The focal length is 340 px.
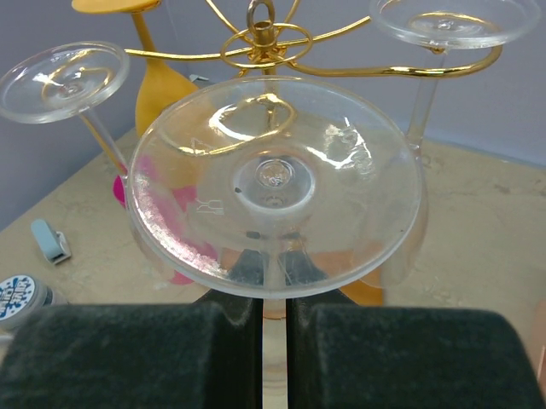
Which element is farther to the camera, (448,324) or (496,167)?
(496,167)

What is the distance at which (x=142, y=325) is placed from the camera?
0.111 feet

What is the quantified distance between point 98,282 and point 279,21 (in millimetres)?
551

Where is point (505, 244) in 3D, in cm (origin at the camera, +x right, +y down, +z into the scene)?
(31.1, 4.9, 45.4)

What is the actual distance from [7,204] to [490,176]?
0.833 meters

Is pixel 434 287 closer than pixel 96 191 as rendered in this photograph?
Yes

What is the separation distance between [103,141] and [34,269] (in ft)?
1.380

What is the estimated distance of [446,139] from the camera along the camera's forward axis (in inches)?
24.26

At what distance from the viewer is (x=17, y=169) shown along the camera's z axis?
0.589 metres

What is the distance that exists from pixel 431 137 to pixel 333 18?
0.915ft

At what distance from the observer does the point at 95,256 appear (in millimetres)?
508

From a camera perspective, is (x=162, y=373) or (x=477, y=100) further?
(x=477, y=100)

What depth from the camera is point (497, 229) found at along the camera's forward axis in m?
0.472

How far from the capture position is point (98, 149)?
27.76 inches

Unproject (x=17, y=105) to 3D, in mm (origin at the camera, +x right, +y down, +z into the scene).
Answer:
(-129, -51, 163)

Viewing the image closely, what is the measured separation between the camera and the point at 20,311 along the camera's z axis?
38.3 cm

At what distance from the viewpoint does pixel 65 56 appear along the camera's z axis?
0.615 ft

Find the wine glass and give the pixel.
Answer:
(273,179)
